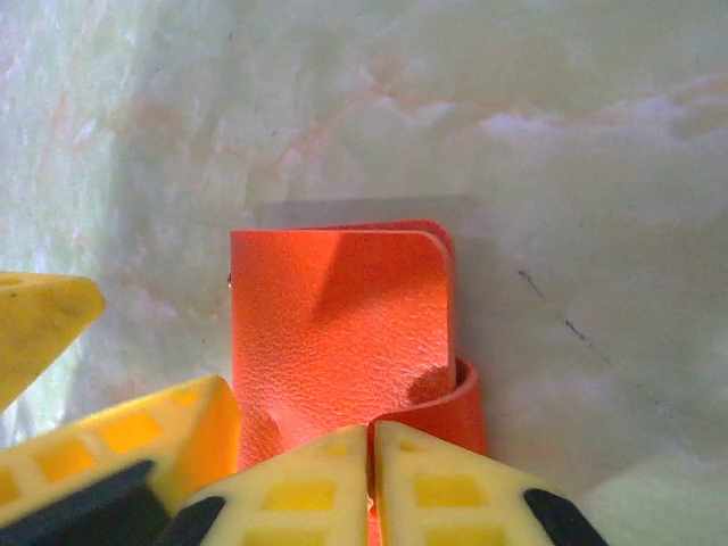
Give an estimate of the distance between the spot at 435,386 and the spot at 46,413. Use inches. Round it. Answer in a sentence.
The spot at 435,386 and the spot at 46,413 sit about 12 inches from each other.
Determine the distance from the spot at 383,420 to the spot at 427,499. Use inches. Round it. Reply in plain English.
Straight-line distance, the spot at 383,420 to the spot at 427,499: 1 inch.
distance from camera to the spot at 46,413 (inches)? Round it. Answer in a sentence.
From the lens, the spot at 46,413 is about 11 inches away.
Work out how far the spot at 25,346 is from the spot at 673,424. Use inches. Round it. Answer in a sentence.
The vector from the spot at 25,346 to the spot at 673,424 has a length of 8 inches.
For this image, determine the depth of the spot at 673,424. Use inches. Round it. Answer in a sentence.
The image puts the spot at 673,424 at a depth of 3 inches.
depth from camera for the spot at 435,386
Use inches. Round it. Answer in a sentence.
From the lens, the spot at 435,386 is about 4 inches away.
